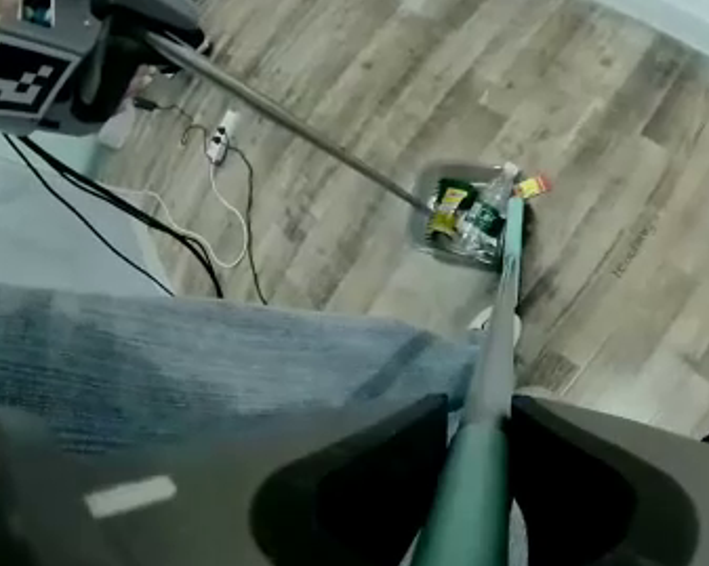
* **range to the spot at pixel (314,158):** 1.069 m.
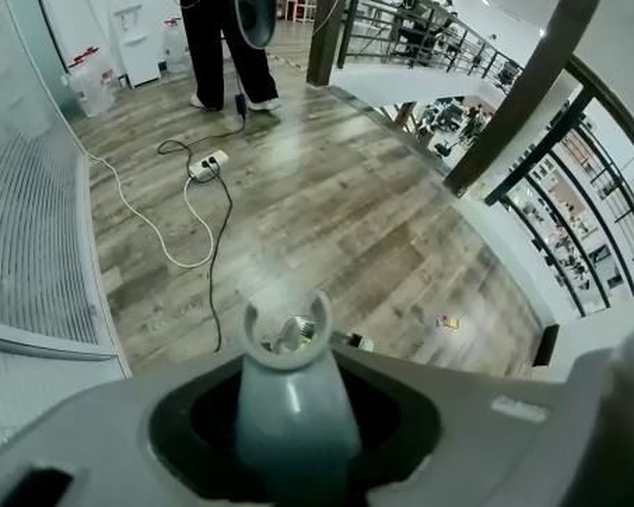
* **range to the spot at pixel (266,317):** 0.746 m.
